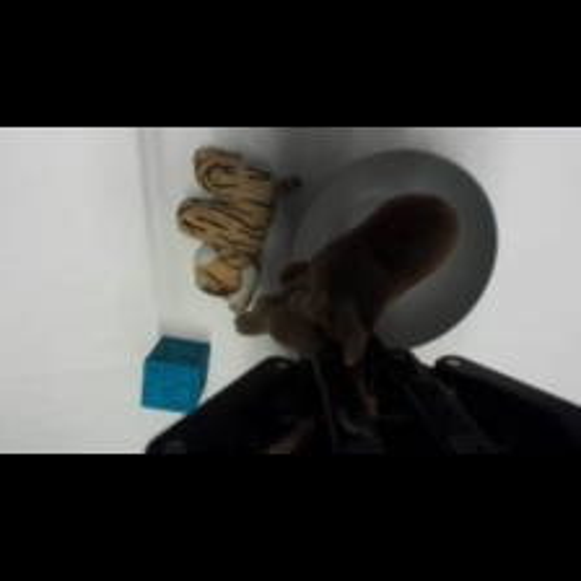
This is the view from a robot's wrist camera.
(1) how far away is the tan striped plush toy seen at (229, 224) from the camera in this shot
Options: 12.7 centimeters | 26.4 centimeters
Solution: 26.4 centimeters
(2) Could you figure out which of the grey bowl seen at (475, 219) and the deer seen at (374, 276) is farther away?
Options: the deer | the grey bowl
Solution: the grey bowl
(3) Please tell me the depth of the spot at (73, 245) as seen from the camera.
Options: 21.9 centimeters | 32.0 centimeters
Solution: 32.0 centimeters
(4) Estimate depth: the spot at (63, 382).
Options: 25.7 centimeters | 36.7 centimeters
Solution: 36.7 centimeters
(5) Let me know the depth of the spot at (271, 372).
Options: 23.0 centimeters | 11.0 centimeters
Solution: 11.0 centimeters
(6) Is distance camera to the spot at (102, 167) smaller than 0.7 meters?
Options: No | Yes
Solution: Yes
